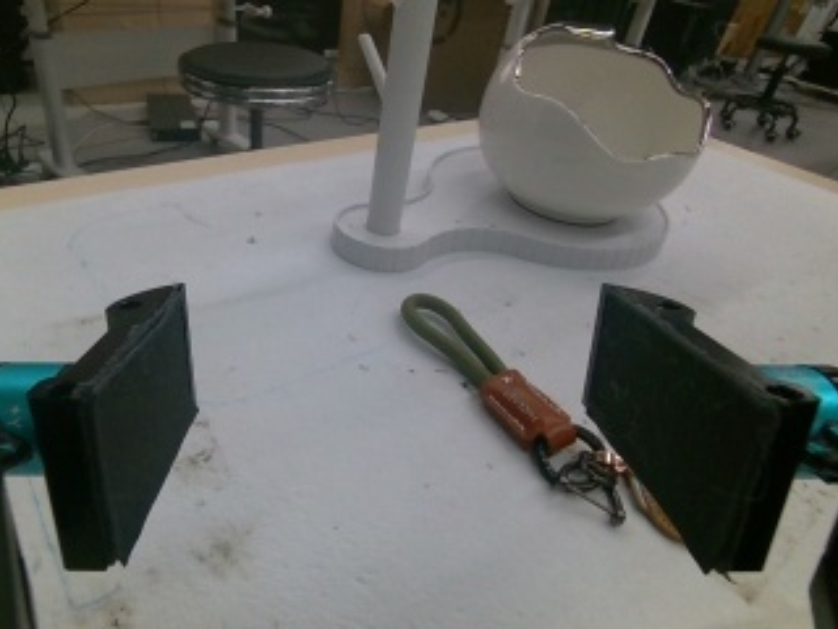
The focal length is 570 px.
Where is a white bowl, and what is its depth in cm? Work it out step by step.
Pixel: (593, 161)
Edge pixels: (489, 82), (682, 178)
Size in the image = sqrt((682 - 489)**2 + (178 - 82)**2) = 216 px
Actual size ~ 12.6 cm
Distance from the camera = focal length * actual size / size in the image = 570 * 12.6 / 216 = 33.2 cm
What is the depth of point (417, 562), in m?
0.184
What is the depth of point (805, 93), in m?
3.618
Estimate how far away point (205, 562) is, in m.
0.177
